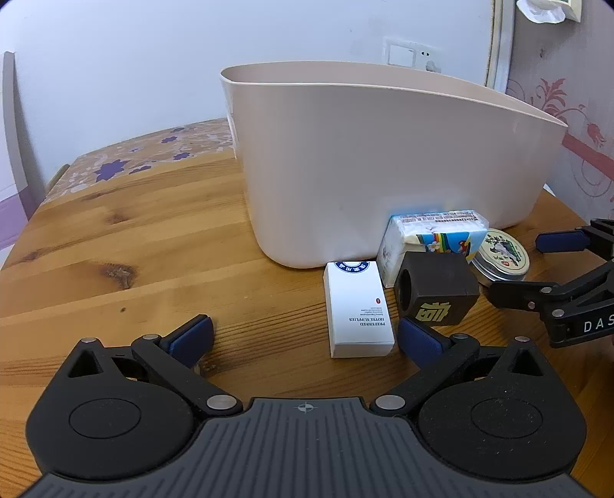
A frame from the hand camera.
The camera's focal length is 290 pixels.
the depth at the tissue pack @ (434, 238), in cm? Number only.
15.0
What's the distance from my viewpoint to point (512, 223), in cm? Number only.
21.8
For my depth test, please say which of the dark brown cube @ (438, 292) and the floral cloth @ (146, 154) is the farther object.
floral cloth
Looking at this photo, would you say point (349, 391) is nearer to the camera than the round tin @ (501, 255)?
yep
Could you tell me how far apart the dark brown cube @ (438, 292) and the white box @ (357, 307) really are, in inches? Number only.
1.7
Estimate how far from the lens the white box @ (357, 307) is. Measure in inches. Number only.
5.9
